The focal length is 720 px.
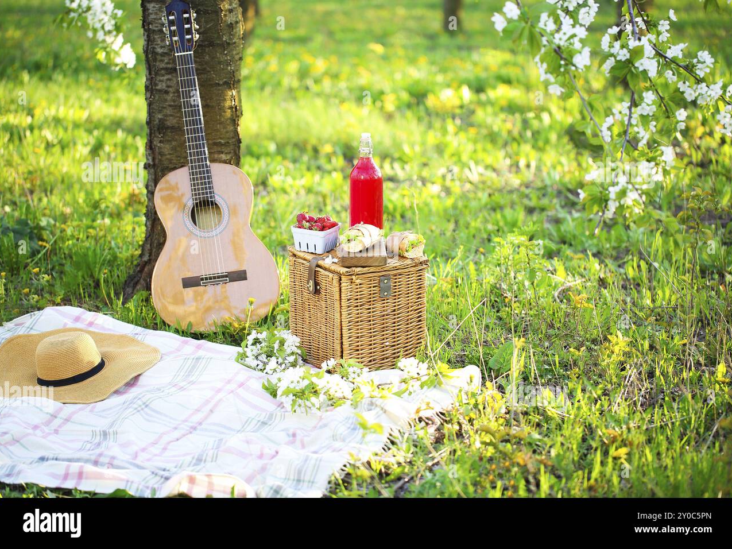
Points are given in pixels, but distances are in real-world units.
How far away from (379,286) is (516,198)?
2.78m

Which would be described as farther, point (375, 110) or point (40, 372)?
point (375, 110)

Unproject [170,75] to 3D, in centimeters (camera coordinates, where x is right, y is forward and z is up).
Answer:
(-105, 388, 107)

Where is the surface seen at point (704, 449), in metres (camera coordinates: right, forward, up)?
(1.20, 2.57, -0.62)

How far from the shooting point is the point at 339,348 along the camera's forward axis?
3.30 metres

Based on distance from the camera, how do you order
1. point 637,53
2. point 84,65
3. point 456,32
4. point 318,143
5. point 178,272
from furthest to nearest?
1. point 456,32
2. point 84,65
3. point 318,143
4. point 178,272
5. point 637,53

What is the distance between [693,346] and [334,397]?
66.8 inches

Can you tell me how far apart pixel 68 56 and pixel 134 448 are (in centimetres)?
769

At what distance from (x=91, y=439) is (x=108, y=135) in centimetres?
440

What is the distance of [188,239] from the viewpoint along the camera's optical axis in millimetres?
3828

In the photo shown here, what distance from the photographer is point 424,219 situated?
17.6 feet

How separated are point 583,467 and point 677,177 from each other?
12.2ft

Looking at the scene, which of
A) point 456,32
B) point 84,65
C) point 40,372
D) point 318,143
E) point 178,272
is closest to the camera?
point 40,372

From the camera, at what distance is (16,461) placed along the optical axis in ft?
8.99

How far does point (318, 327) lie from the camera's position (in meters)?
3.44

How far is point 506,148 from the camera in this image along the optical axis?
270 inches

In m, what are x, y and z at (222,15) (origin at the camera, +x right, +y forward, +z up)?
(-0.78, 3.91, 1.40)

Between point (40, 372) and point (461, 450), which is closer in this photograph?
point (461, 450)

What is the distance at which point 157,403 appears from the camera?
10.3ft

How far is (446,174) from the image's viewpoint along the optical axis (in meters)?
6.23

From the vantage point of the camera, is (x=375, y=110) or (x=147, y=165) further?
(x=375, y=110)

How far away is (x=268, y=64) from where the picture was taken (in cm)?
982

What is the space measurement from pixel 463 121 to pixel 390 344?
4661 mm
